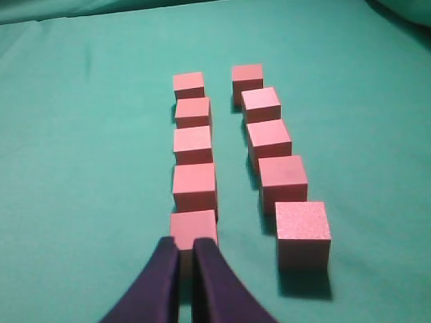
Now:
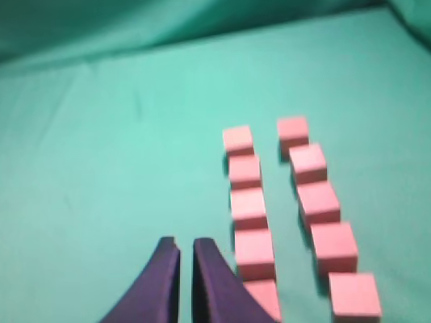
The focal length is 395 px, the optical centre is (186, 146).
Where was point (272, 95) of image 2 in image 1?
[230, 53]
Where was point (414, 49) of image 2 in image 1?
[375, 17]
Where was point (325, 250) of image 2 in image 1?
[273, 180]
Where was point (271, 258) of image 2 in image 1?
[212, 188]
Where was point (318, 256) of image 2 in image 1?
[264, 186]
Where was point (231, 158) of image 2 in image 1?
[179, 100]
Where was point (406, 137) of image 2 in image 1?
[365, 89]
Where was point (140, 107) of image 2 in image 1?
[89, 62]
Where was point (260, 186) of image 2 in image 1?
[208, 124]
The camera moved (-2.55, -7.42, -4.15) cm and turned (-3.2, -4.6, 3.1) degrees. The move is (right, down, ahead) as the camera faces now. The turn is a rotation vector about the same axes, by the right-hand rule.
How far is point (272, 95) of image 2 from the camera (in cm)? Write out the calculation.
In image 1: (230, 53)
Lens distortion: small
With the camera's turn undone = (230, 53) rotated by (3.2, 4.6, -3.1) degrees = (258, 25)
Shift in y = 25 - 95 = -70 px
Pixels from centre = 25 - 146 = -121 px
Depth = (focal length · move down - pixels from centre · move ahead) / shift = (395 · (-7.42) - (-121) · (-4.15)) / (-70) = (-2930.9 - 502.15) / (-70) = -3433.05 / (-70) = 49.0 cm
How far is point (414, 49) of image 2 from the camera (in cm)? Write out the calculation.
In image 1: (375, 17)
Lens distortion: small
With the camera's turn undone = (375, 17) rotated by (3.2, 4.6, -3.1) degrees = (412, -26)
Shift in y = -26 - 49 = -75 px
Pixels from centre = -26 - 146 = -172 px
Depth = (focal length · move down - pixels from centre · move ahead) / shift = (395 · (-7.42) - (-172) · (-4.15)) / (-75) = (-2930.9 - 713.8) / (-75) = -3644.7 / (-75) = 48.6 cm
